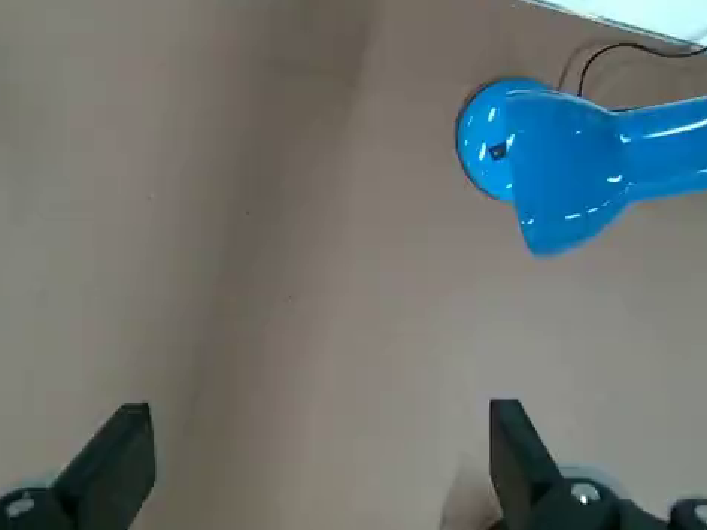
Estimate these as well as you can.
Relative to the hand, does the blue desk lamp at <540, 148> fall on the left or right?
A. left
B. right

B

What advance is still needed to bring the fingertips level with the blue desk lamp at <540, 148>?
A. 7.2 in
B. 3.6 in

A

